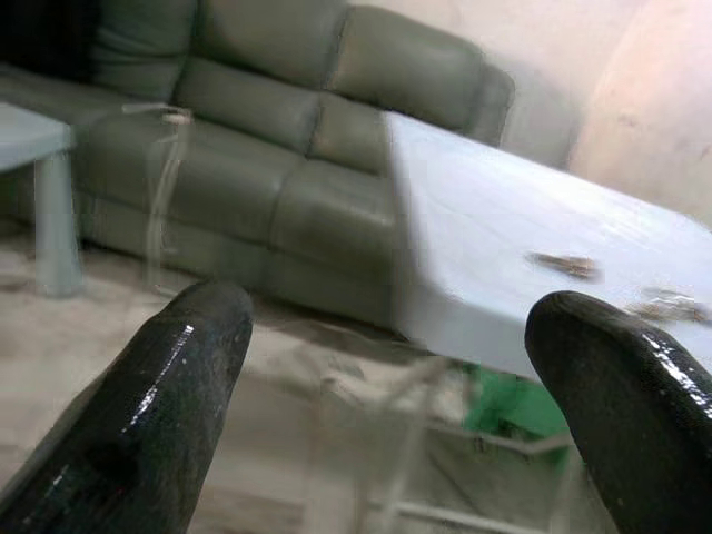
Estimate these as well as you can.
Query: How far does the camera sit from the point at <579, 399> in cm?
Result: 8.3 cm
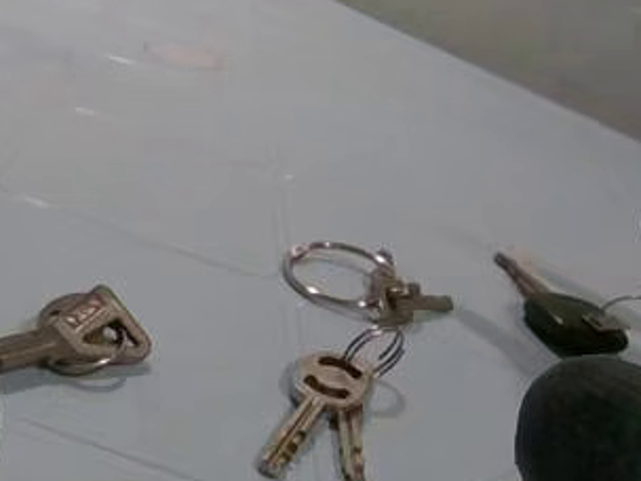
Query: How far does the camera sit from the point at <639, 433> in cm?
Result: 8.6 cm
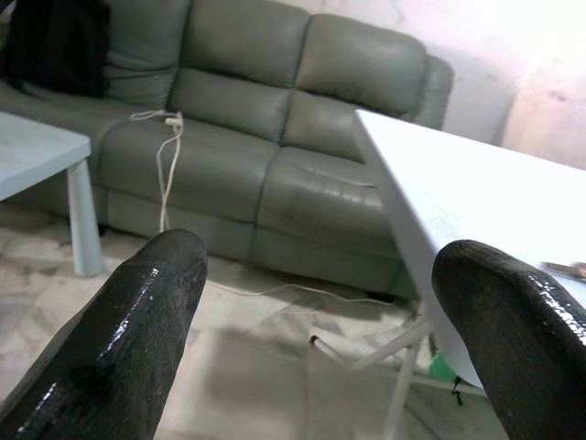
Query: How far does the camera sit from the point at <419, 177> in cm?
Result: 53.7 cm
